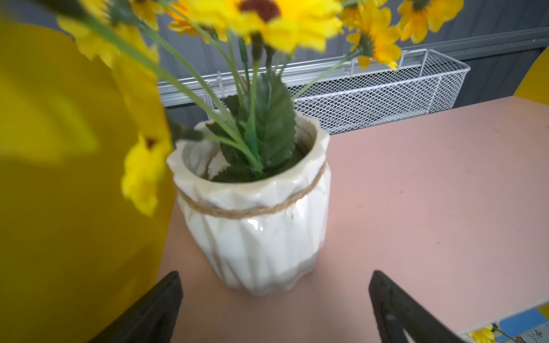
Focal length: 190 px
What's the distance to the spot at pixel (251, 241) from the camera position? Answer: Roughly 8.3 centimetres
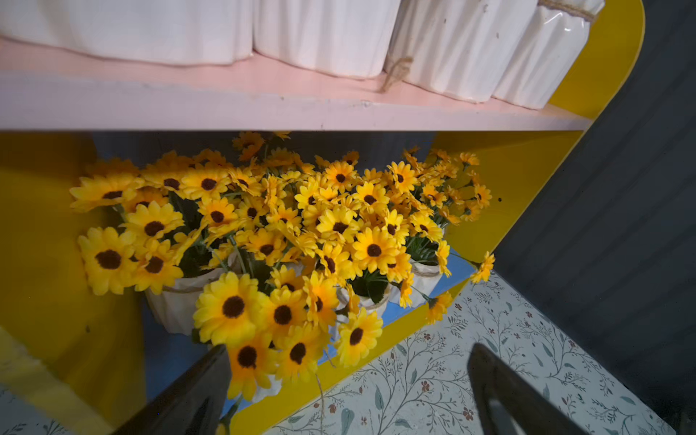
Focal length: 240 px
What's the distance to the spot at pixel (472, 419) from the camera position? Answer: Roughly 39.8 centimetres
